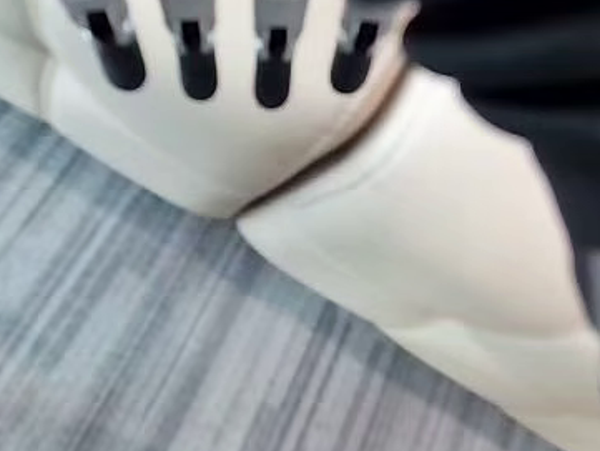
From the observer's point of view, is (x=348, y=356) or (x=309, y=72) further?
(x=348, y=356)

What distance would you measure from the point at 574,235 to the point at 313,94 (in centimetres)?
19.0

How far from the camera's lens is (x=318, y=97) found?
27.5cm

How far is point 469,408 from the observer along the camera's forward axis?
2.500 feet

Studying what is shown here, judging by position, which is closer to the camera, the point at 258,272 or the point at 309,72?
the point at 309,72

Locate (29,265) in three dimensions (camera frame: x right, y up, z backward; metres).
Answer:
(-0.305, -0.044, -0.551)

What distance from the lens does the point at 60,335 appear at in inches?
21.80

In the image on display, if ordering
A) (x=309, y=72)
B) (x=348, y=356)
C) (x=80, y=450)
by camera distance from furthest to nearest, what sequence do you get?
(x=348, y=356) > (x=80, y=450) > (x=309, y=72)

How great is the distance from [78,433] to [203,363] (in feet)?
0.492

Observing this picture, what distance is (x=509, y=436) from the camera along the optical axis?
78.3 centimetres

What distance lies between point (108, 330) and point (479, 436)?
53.6 cm

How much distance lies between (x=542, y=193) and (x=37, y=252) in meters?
0.510

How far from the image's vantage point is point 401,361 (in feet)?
2.387

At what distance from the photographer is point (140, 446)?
570 millimetres

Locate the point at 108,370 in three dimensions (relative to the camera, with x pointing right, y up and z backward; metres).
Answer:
(-0.216, -0.161, -0.569)

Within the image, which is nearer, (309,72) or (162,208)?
(309,72)

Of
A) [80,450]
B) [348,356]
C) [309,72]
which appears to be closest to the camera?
[309,72]

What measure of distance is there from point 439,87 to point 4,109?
516mm

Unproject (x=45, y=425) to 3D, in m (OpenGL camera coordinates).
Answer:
(-0.268, -0.208, -0.533)

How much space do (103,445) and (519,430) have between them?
1.916ft

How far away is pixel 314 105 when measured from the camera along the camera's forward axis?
28.1cm

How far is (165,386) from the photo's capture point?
592 mm

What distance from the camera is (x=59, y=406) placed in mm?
541
